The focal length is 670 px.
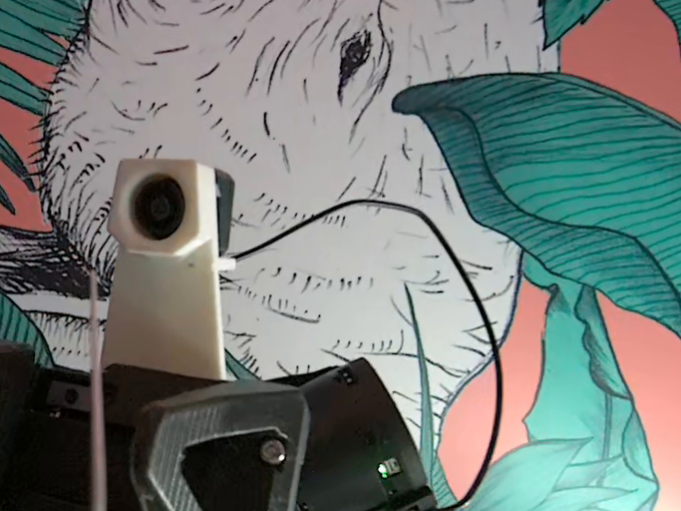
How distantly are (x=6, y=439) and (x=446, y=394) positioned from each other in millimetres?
571

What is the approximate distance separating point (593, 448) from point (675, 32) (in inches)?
14.35

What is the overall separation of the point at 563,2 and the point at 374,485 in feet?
1.84

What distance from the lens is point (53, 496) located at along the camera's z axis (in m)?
0.21

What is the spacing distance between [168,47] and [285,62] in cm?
11.0

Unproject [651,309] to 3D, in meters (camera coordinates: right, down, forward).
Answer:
(0.271, 0.054, 0.781)

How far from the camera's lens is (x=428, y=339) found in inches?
28.61

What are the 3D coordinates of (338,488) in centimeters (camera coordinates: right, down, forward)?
(-0.2, 9.0, 28.7)

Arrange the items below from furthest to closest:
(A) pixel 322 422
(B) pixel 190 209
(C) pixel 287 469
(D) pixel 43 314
(D) pixel 43 314 → (A) pixel 322 422 → (B) pixel 190 209 → (C) pixel 287 469

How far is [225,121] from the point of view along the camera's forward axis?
2.160 ft

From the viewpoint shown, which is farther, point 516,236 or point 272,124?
point 516,236

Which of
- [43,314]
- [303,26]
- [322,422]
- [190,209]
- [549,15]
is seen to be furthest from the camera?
[549,15]

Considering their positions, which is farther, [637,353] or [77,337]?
[637,353]

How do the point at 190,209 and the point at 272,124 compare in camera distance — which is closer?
the point at 190,209

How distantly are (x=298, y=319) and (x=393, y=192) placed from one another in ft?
0.47

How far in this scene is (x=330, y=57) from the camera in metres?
0.68

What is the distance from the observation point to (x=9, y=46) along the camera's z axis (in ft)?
1.97

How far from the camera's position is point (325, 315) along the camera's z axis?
27.48 inches

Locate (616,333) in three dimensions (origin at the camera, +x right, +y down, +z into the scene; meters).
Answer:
(0.243, 0.076, 0.775)

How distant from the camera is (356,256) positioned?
700 millimetres

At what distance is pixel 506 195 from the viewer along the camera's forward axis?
735 mm

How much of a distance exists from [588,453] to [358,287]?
0.28m

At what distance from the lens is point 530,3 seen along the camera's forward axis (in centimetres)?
73.0
